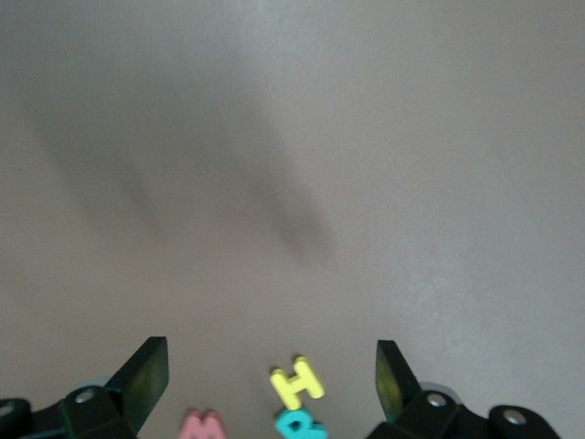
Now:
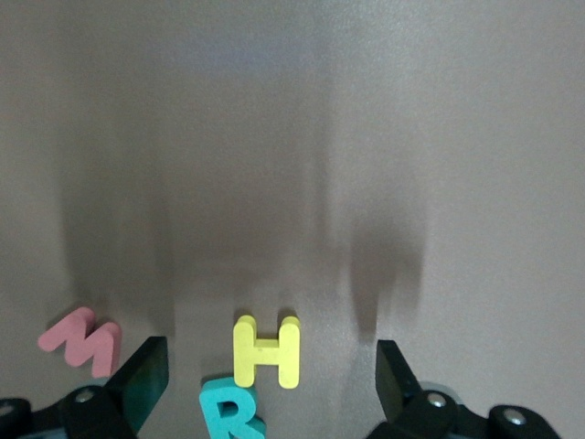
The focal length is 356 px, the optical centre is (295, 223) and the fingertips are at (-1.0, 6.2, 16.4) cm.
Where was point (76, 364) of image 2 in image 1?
out of view
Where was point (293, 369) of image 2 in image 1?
[316, 386]
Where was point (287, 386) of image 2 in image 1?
[317, 396]
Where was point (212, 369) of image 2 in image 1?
[275, 407]
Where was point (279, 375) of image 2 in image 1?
[309, 393]
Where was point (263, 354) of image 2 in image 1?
[295, 385]
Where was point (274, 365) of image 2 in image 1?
[303, 389]
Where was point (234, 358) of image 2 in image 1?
[280, 395]
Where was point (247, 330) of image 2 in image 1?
[279, 377]
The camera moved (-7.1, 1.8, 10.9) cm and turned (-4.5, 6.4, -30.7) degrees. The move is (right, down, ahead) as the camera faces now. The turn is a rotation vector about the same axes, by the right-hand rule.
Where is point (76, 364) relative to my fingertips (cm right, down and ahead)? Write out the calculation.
Match in image 1: out of view, so can't triangulate
Estimated depth ≈ 16.1 cm
Right of the camera ≈ -10.0 cm
Down from the camera ≈ 6.5 cm
From the fingertips = (right, down, depth) - fingertips = (-10.0, 6.5, 16.1) - (-1.0, 6.2, 16.4) = (-9.0, 0.3, -0.3) cm
Would the fingertips close on that exact spot? no
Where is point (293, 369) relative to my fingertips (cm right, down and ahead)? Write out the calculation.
Match in image 1: (316, 386)
Lens distortion: small
Corrected for the turn = (316, 386) rotated by (4.5, -6.4, 30.7) degrees = (201, 334)
Shift in x = 201 - 293 = -92 px
Pixels from centre = 201 - 295 = -94 px
Depth = (focal length × move right - pixels from centre × move ahead) / shift = (356 × (-7.1) - (-94) × 10.9) / (-92) = (-2527.6 - (-1024.6)) / (-92) = -1503 / (-92) = 16.3 cm
Right of the camera = (x - centre x) × depth / focal length = (293 - 295) × 16.3 / 356 = -0.1 cm
Down from the camera = (y - centre y) × depth / focal length = (369 - 223) × 16.3 / 356 = 6.7 cm
From the fingertips = (right, down, depth) - fingertips = (-0.1, 6.7, 16.3) - (-1.0, 6.2, 16.4) = (0.9, 0.5, -0.1) cm
Would the fingertips close on that exact spot? yes
